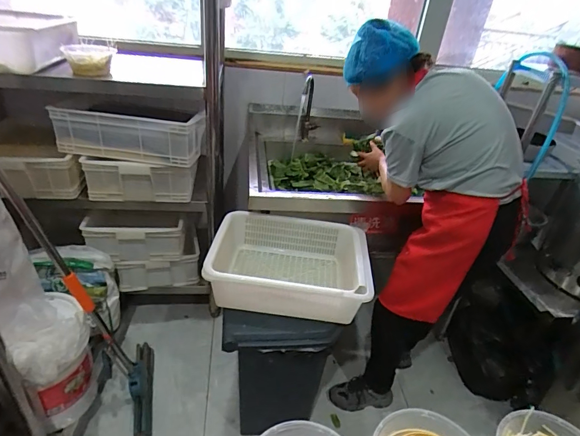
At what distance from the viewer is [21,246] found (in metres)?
1.06

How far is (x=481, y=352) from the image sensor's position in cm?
155.5

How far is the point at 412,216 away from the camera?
1.37 m

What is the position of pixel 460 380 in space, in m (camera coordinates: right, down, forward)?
(0.736, 0.700, 1.634)

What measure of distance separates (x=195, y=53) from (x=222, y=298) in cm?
68.3

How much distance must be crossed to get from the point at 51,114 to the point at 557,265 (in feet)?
6.11

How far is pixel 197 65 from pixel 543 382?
1609 millimetres

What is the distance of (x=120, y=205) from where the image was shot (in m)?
1.30

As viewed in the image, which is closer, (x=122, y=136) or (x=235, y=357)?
(x=122, y=136)

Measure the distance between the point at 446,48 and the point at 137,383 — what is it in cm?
177.4

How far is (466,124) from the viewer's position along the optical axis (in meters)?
0.92

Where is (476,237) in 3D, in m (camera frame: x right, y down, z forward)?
(0.492, 0.052, 1.000)

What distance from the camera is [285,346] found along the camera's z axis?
3.622 ft

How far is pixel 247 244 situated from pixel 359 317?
663 millimetres

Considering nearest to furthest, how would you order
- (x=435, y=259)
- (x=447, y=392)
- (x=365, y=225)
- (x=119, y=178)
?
(x=435, y=259), (x=119, y=178), (x=365, y=225), (x=447, y=392)

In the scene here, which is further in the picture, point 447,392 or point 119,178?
point 447,392

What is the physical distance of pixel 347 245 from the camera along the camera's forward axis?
1313 mm

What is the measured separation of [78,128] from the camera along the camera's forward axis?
108.1cm

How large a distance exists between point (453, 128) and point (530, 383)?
3.624 feet

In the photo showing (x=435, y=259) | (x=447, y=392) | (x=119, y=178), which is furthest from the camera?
(x=447, y=392)

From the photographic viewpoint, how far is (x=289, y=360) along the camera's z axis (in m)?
1.12

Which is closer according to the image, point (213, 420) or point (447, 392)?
point (213, 420)

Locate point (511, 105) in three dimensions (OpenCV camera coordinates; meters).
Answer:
(0.900, -0.455, 1.541)
